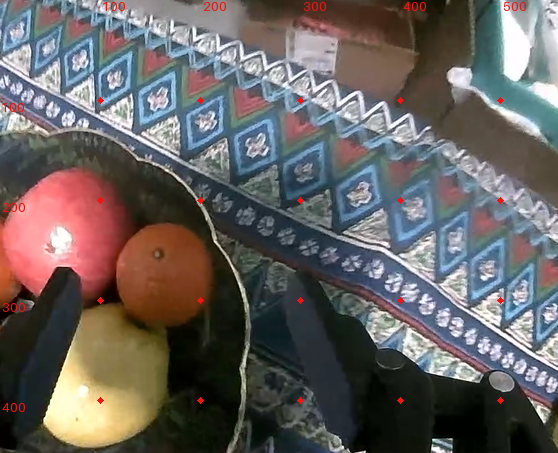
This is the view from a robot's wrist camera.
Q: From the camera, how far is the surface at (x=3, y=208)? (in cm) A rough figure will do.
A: 23 cm
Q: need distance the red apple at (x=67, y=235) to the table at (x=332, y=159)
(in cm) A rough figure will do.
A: 16 cm
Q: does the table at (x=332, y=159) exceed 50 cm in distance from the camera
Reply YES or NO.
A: NO
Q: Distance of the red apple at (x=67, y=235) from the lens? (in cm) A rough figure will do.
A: 17 cm
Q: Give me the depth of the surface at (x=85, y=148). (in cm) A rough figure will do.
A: 20 cm
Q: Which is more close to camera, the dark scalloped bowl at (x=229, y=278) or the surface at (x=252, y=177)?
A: The dark scalloped bowl at (x=229, y=278)
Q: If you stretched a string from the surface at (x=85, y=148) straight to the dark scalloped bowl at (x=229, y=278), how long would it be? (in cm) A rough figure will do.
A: 11 cm
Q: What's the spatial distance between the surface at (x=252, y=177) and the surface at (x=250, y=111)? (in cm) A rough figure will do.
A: 4 cm
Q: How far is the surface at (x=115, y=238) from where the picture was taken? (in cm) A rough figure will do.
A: 18 cm
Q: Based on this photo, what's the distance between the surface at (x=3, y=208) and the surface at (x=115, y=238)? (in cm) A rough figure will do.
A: 12 cm
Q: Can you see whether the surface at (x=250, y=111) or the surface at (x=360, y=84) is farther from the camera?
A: The surface at (x=360, y=84)
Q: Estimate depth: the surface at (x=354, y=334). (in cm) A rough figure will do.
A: 9 cm
